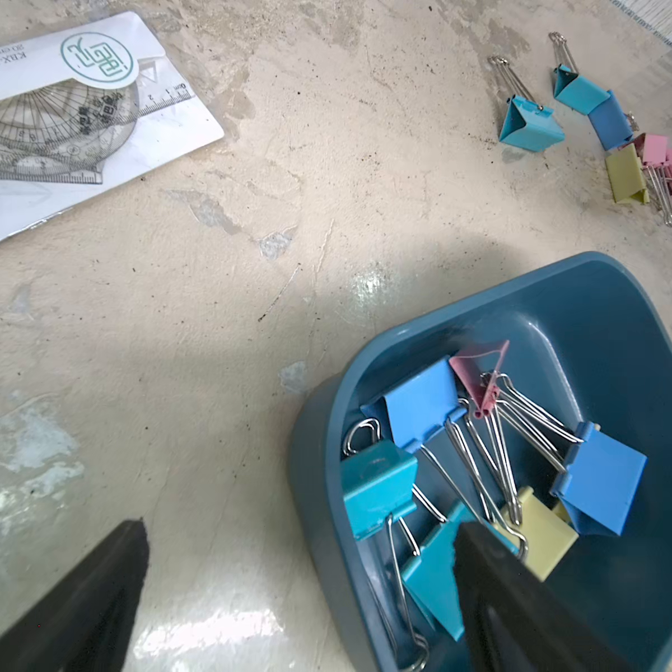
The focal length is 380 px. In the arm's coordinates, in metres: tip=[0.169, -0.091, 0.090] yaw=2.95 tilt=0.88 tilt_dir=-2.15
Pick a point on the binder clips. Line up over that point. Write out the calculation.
Binder clips: pixel (419, 401)
Where the gripper would land: (236, 508)
Offset right in the picture ≈ 0.089 m
Offset up in the picture ≈ 0.046 m
Picture right, in the arm's axes = (cos(yaw), sin(yaw)) = (cos(2.95), sin(2.95)) = (-0.982, 0.190)
Picture up, in the arm's axes = (-sin(yaw), cos(yaw)) = (-0.190, -0.982)
Move = offset right * picture right + offset up * picture up = 0.089 * (-0.982, 0.190) + 0.046 * (-0.190, -0.982) = (-0.096, -0.028) m
Goal = tip + move = (0.169, -0.091) + (-0.096, -0.028) = (0.073, -0.119) m
Distance to move = sqrt((-0.096)^2 + (-0.028)^2) = 0.100 m
Lined up to begin with (within 0.02 m)? 0.100 >= 0.02, so no
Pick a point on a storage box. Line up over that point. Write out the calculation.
Storage box: pixel (646, 360)
Where the gripper would land: (236, 508)
Offset right in the picture ≈ 0.228 m
Offset up in the picture ≈ 0.071 m
Picture right, in the arm's axes = (cos(yaw), sin(yaw)) = (cos(2.95), sin(2.95)) = (-0.982, 0.190)
Picture up, in the arm's axes = (-sin(yaw), cos(yaw)) = (-0.190, -0.982)
Move = offset right * picture right + offset up * picture up = 0.228 * (-0.982, 0.190) + 0.071 * (-0.190, -0.982) = (-0.237, -0.026) m
Goal = tip + move = (0.169, -0.091) + (-0.237, -0.026) = (-0.068, -0.117) m
Distance to move = sqrt((-0.237)^2 + (-0.026)^2) = 0.238 m
Lined up to begin with (within 0.02 m)? 0.238 >= 0.02, so no
